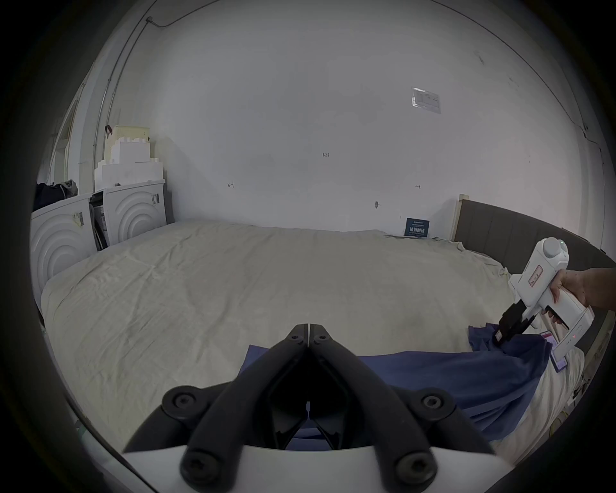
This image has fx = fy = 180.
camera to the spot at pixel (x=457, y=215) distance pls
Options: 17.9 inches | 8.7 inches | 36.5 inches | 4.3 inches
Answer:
36.5 inches
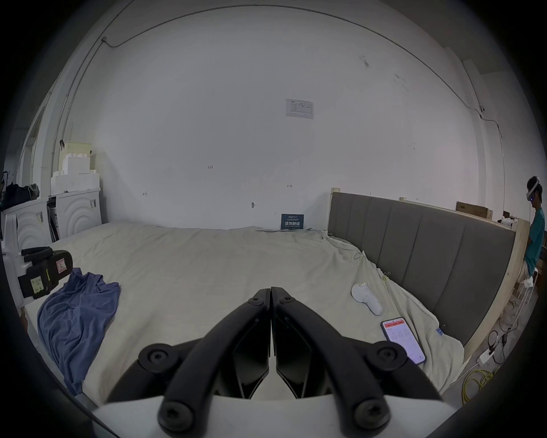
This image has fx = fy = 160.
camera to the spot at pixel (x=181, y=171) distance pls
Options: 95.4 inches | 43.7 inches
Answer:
43.7 inches
